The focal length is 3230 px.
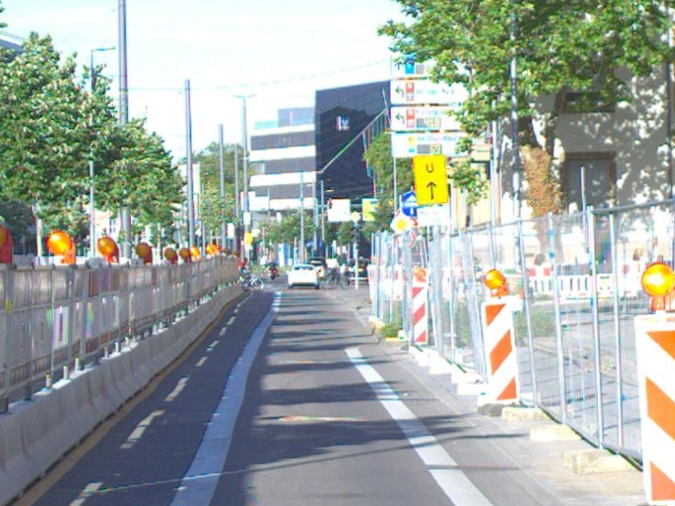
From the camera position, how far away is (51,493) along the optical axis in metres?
21.7

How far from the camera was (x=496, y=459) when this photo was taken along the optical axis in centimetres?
2663

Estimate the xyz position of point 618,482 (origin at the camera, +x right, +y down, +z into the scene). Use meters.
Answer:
(2.06, 1.67, 23.55)

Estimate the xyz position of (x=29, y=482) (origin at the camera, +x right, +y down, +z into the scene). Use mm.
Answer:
(-1990, 1478, 20836)

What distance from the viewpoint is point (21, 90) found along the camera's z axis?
56.2 metres

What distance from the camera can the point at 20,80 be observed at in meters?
56.0

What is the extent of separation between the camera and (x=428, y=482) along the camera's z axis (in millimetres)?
23615

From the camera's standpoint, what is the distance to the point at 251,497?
2200 cm

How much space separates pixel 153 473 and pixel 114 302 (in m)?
7.50

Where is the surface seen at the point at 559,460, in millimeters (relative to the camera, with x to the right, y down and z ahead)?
(1824, 1693, 26478)

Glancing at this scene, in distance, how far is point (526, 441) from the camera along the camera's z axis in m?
28.7

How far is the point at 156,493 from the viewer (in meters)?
22.3

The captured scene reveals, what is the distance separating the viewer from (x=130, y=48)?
74262 mm
